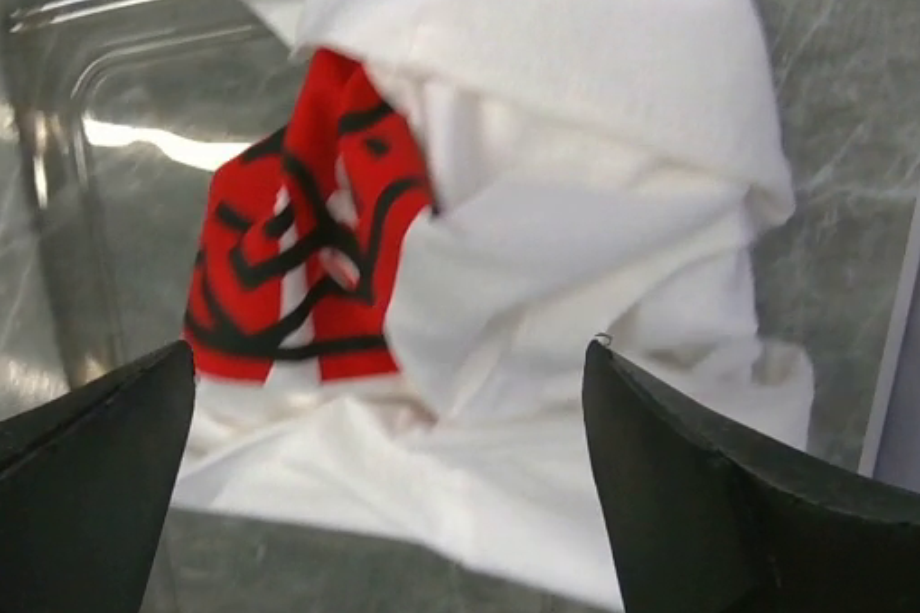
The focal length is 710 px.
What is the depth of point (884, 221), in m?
0.298
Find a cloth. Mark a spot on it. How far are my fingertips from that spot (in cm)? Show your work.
Where the fingertips would meet: at (384, 361), depth ≈ 14.9 cm
Cloth: at (546, 13), depth ≈ 19.2 cm
Forward = object depth - fingertip depth = 19.2 - 14.9 = 4.3 cm
Right of the fingertips ≈ 4.2 cm
Down from the fingertips ≈ -8.9 cm
Straight-line distance = √(forward² + right² + down²) = √(4.3² + 4.2² + (-8.9)²) = 10.7 cm
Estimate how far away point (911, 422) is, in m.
0.296
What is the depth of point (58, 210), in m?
0.325
